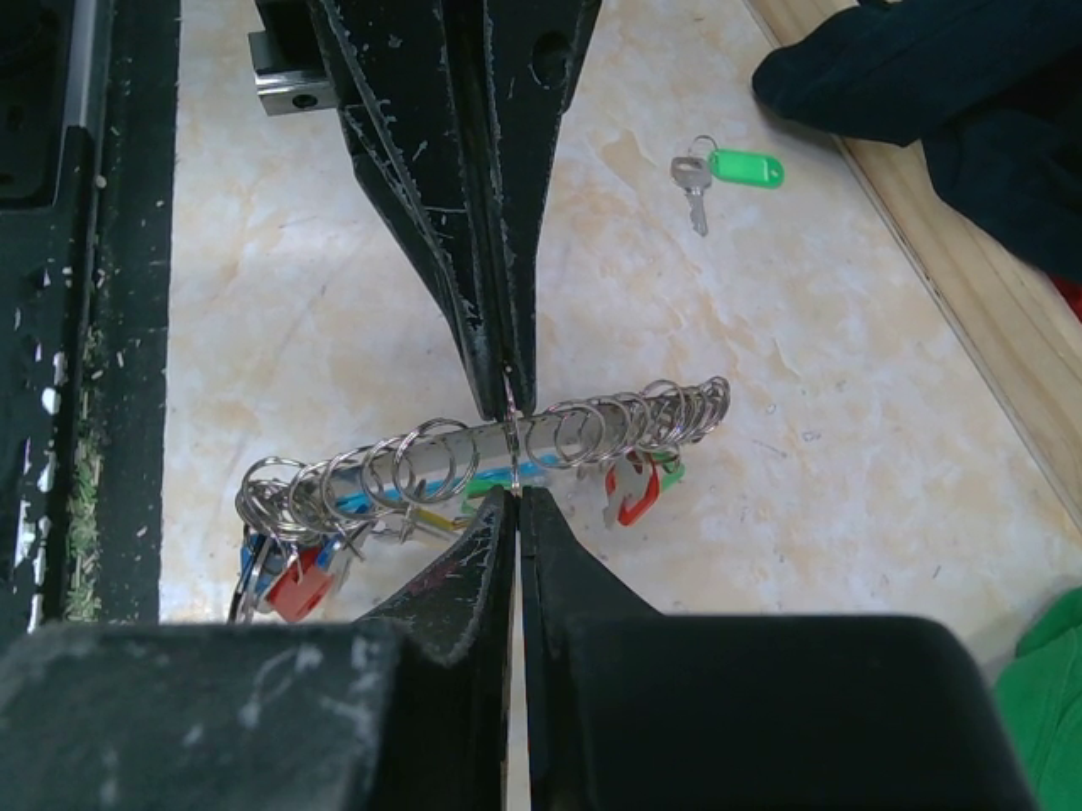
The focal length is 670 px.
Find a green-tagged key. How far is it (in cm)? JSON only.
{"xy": [734, 168], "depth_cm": 39.5}
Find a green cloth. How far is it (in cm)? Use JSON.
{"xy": [1038, 688], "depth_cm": 27.6}
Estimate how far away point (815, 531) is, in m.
0.328
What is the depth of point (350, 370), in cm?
31.3
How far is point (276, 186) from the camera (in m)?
0.339
